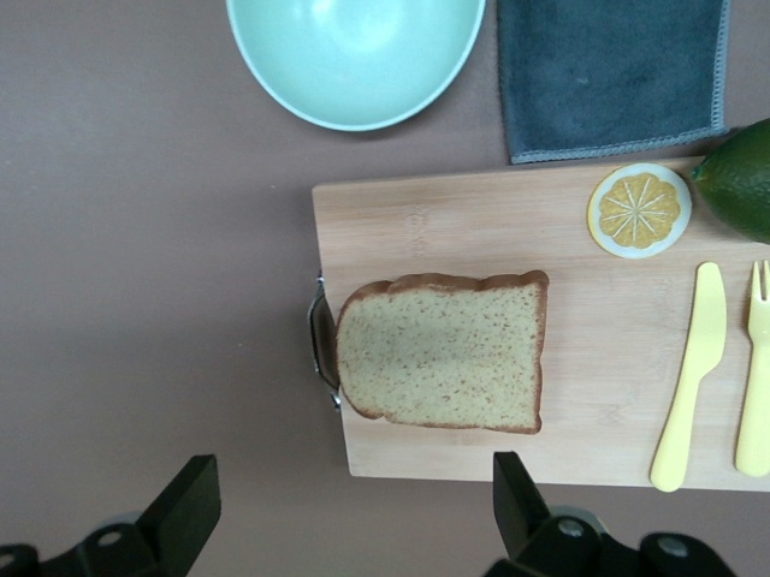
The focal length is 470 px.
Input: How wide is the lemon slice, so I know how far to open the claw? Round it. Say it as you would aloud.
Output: two inches
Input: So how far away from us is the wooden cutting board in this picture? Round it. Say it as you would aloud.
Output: twelve inches
